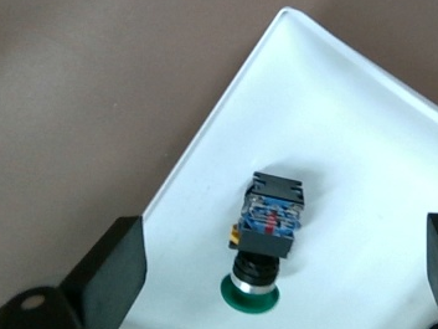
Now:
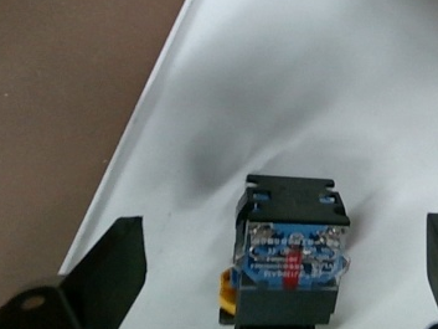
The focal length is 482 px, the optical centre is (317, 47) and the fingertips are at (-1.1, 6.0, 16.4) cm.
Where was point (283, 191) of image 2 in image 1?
[272, 183]
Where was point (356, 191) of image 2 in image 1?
[313, 188]
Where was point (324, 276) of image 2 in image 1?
[287, 230]
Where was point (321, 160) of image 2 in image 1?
[297, 170]
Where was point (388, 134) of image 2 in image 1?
[336, 159]
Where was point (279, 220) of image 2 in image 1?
[267, 195]
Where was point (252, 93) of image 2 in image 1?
[263, 132]
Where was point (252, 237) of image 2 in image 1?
[252, 202]
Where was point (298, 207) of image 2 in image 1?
[279, 192]
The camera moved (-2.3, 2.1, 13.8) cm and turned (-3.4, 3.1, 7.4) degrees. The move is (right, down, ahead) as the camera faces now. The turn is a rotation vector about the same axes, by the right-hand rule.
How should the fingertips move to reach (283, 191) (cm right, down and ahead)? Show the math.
Match in image 1: (272, 183)
Lens distortion: small
With the camera's turn undone = (272, 183) rotated by (3.4, -3.1, -7.4) degrees = (262, 160)
Shift in y = 160 - 191 = -31 px
Pixels from centre = 160 - 47 = 113 px
Depth = (focal length * move down - pixels from centre * move ahead) / shift = (482 * 2.1 - 113 * 13.8) / (-31) = (1012.2 - 1559.4) / (-31) = -547.2 / (-31) = 17.7 cm
Right of the camera = (x - centre x) * depth / focal length = (283 - 317) * 17.7 / 482 = -1.2 cm
Down from the camera = (y - centre y) * depth / focal length = (191 - 47) * 17.7 / 482 = 5.3 cm
From the fingertips = (right, down, depth) - fingertips = (-1.2, 5.3, 17.7) - (-1.1, 6.0, 16.4) = (-0.1, -0.7, 1.3) cm
Would the fingertips close on that exact spot? maybe
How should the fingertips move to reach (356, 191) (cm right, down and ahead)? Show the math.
Match in image 1: (313, 188)
Lens distortion: small
With the camera's turn undone = (313, 188) rotated by (3.4, -3.1, -7.4) degrees = (303, 159)
Shift in x = 303 - 356 = -53 px
Pixels from centre = 303 - 317 = -14 px
Depth = (focal length * move right - pixels from centre * move ahead) / shift = (482 * (-2.3) - (-14) * 13.8) / (-53) = (-1108.6 - (-193.2)) / (-53) = -915.4 / (-53) = 17.3 cm
Right of the camera = (x - centre x) * depth / focal length = (356 - 317) * 17.3 / 482 = 1.4 cm
Down from the camera = (y - centre y) * depth / focal length = (191 - 47) * 17.3 / 482 = 5.2 cm
From the fingertips = (right, down, depth) - fingertips = (1.4, 5.2, 17.3) - (-1.1, 6.0, 16.4) = (2.5, -0.8, 0.9) cm
Would the fingertips close on that exact spot? maybe
